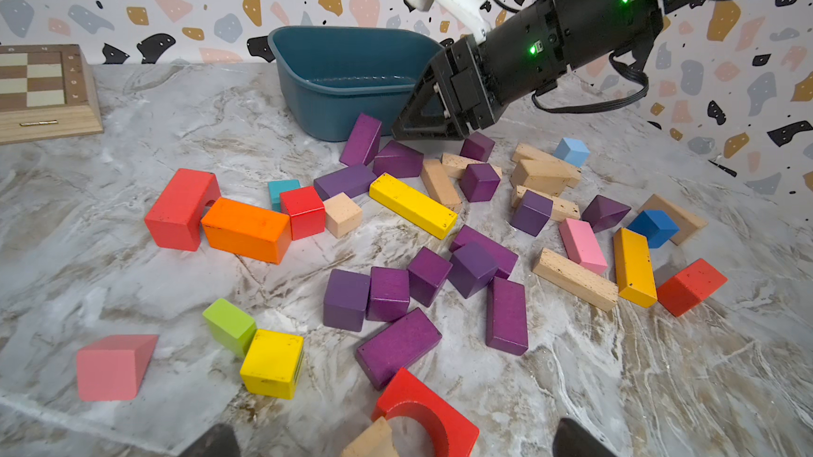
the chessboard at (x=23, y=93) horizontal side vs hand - Left.
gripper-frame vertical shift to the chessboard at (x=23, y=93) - 3.3 in up.
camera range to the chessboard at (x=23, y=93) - 11.1 in.
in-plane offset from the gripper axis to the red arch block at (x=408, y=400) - 0.3 in right, 2.6 in down.
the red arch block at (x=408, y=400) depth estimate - 7.3 in.
